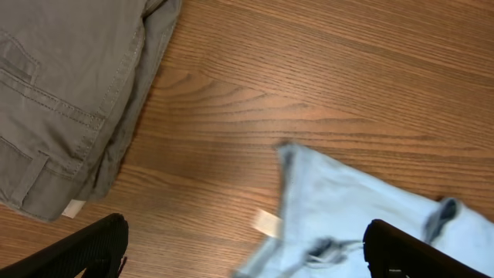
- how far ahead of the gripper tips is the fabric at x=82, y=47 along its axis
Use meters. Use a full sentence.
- Counting only the direction the gripper points, the fabric at x=82, y=47 is ahead of the jaw tips by 0.138 metres.
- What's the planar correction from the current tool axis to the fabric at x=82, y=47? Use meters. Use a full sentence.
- The in-plane displacement from the gripper axis to the fabric at x=82, y=47 amounts to 0.130 metres to the left and 0.051 metres up.
